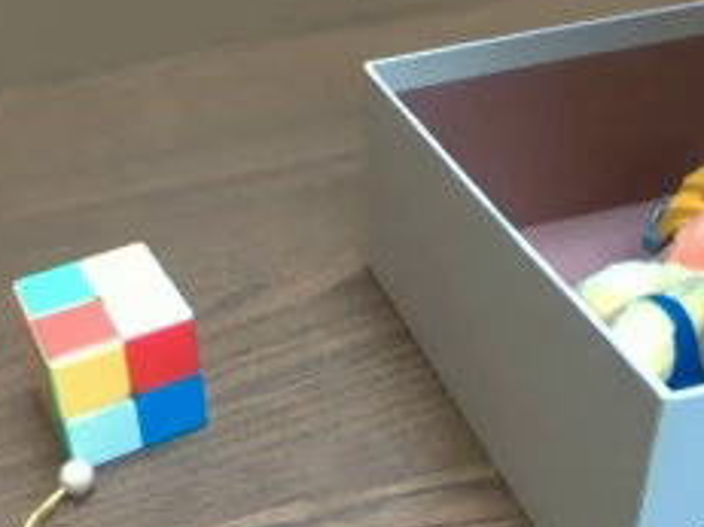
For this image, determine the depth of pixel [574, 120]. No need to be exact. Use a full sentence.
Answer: Along the camera's viewing axis, pixel [574, 120] is 42 centimeters out.
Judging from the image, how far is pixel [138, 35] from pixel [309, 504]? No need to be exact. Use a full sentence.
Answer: Measured point to point, pixel [138, 35] and pixel [309, 504] are 37 centimeters apart.
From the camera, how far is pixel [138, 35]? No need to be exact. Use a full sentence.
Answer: The range from the camera to pixel [138, 35] is 59 centimeters.
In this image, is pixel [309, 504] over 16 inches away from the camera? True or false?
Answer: false
